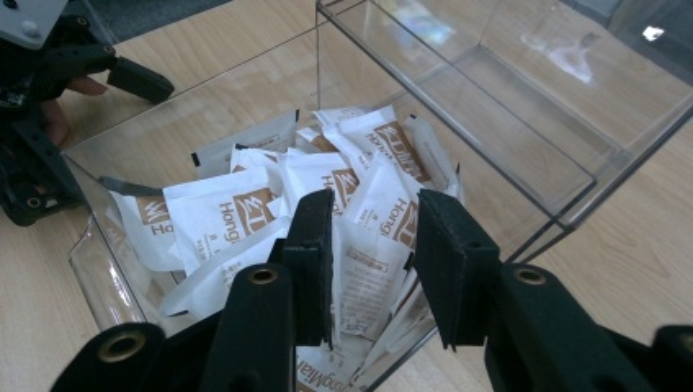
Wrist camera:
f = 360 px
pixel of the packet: (x=368, y=273)
